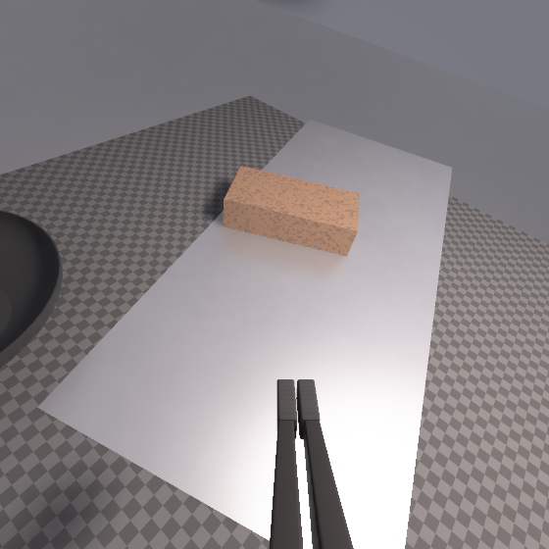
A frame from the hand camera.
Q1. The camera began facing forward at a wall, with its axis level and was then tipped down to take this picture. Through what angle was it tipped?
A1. 48 degrees

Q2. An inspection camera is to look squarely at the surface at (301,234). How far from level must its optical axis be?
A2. 0 degrees

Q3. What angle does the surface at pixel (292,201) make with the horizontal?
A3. 0 degrees

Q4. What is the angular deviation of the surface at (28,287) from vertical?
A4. 63 degrees

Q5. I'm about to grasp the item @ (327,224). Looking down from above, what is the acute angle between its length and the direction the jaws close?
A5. 11 degrees

